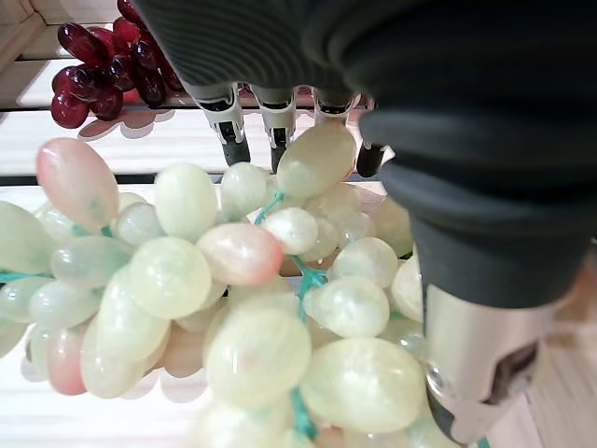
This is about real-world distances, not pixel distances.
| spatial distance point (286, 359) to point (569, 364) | 4.2 inches |
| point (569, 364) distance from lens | 4.3 inches |
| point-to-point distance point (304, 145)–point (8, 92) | 11.2 inches |
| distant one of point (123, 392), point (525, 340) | Point (123, 392) |
